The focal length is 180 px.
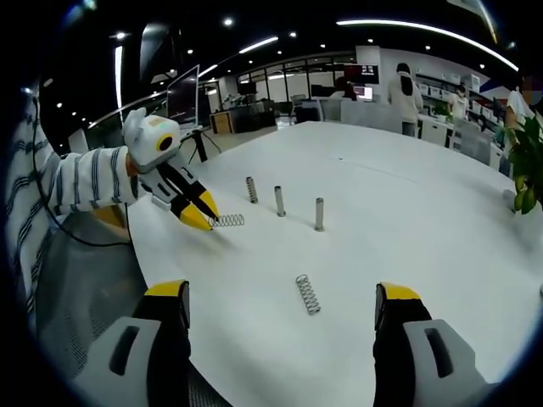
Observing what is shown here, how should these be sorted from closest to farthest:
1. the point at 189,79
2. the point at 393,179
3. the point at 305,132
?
the point at 393,179 → the point at 189,79 → the point at 305,132

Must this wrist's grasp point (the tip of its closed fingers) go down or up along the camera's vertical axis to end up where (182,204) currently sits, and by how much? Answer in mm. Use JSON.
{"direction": "up", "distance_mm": 65}

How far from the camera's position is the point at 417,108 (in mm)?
1574

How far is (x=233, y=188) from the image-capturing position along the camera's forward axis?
451mm

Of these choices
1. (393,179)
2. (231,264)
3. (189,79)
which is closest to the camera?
(231,264)

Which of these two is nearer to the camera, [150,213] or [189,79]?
[150,213]

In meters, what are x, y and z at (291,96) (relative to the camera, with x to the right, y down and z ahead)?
(0.415, -3.663, 5.136)

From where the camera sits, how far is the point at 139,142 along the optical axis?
16.6 cm

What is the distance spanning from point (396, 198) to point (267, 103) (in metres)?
5.714

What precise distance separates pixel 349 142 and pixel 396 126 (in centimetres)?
63.3

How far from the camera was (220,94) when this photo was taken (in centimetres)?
523.0

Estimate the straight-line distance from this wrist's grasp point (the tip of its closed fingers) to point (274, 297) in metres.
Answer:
0.096

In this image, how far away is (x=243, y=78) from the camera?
5087mm

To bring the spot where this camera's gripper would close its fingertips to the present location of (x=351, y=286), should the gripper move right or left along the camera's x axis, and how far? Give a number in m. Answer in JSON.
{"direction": "right", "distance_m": 0.089}

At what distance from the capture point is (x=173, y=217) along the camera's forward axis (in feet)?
1.238

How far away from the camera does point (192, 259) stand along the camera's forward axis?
0.269 m

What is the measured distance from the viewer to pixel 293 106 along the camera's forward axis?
198.03 inches

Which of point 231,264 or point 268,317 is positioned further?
point 231,264

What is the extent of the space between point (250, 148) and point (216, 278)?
60.4 cm

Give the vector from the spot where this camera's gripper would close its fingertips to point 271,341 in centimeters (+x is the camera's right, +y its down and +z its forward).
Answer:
(-1.3, 8.7, 3.2)

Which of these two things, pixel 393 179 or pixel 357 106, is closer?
pixel 393 179

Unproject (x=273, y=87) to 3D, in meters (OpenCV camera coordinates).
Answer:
(-0.179, -4.033, 5.122)

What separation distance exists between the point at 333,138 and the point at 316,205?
1.933 feet

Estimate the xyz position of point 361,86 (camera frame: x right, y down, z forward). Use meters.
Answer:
(1.464, -2.156, 2.425)

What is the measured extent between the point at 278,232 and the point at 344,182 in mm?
219

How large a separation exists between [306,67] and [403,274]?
6.264 m

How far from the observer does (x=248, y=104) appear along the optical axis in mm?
4737
